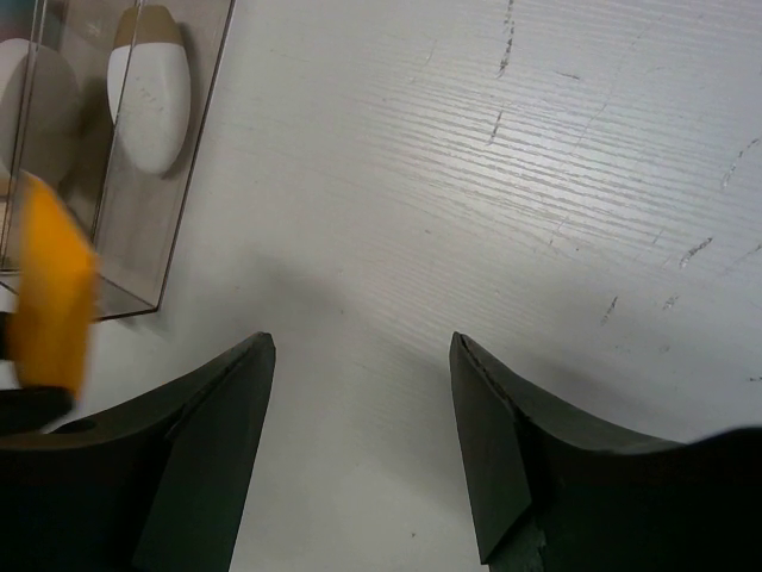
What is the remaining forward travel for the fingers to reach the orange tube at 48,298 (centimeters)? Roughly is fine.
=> Approximately 2 cm.
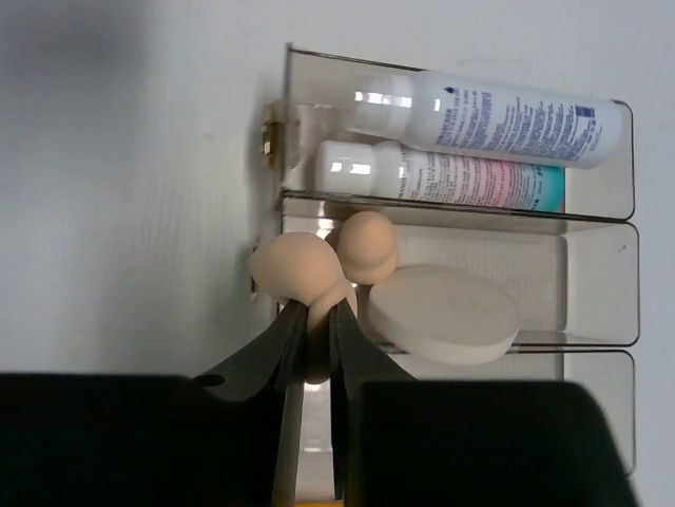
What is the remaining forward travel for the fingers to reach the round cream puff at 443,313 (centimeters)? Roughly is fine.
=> Approximately 4 cm.
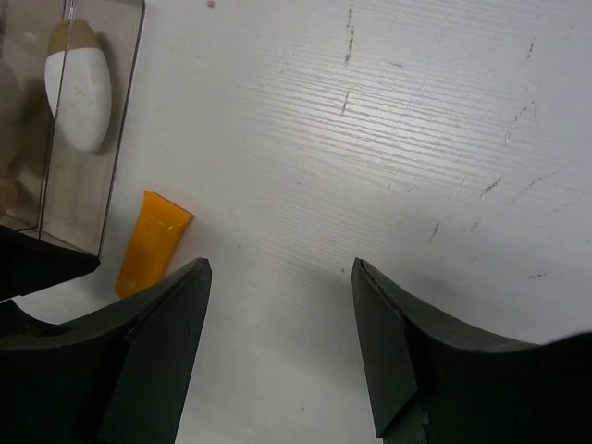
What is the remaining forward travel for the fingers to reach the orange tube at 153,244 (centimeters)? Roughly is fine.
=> Approximately 9 cm.
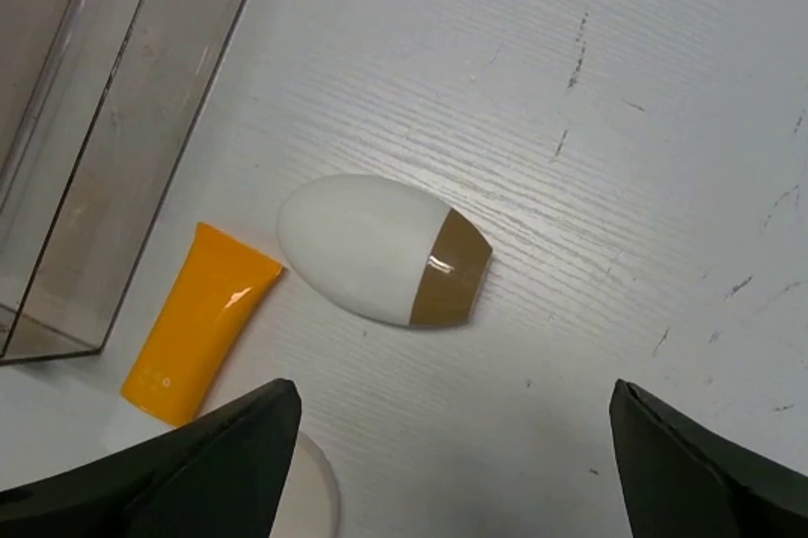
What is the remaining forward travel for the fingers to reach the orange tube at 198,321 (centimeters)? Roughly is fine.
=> Approximately 9 cm.
